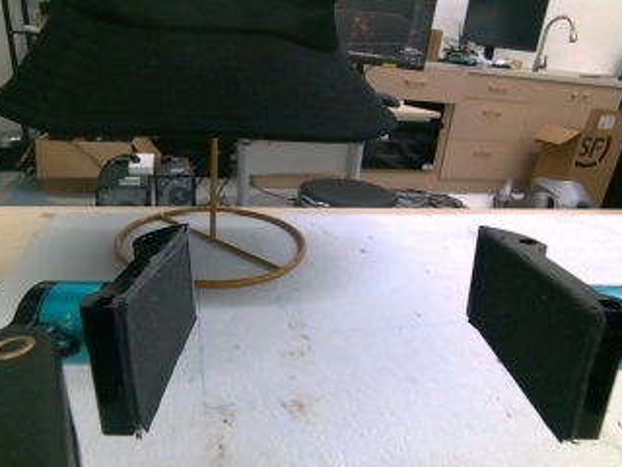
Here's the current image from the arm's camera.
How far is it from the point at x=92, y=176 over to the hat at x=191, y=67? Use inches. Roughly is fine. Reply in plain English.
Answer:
I'd say 97 in.
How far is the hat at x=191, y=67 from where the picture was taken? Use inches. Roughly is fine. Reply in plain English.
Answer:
Depth: 8 in.
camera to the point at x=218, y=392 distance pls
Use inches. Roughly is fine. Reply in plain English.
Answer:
It's about 8 in away.
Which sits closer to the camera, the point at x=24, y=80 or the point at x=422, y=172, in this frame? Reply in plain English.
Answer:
The point at x=24, y=80, by the look of it.
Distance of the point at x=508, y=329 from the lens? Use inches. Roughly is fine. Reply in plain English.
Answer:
Approximately 4 in.
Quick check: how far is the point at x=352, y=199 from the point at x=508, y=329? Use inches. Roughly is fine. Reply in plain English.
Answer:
Around 47 in, point to point.
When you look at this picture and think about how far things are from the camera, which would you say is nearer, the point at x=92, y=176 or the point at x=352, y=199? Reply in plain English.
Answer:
The point at x=352, y=199 is closest.
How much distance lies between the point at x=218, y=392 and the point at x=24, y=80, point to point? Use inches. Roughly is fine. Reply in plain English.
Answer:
Estimated: 7 in.
